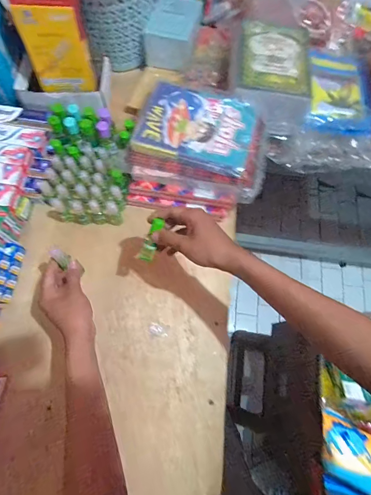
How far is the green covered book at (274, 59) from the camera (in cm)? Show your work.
Endpoints: (274, 24), (274, 92)
Real size ≈ 13.9 cm
Size in pixels = 92 − 24 = 68 px
Focal length ≈ 300 px
Depth = focal length × real size ÷ size in pixels = 300 × 13.9 ÷ 68 = 61.3 cm
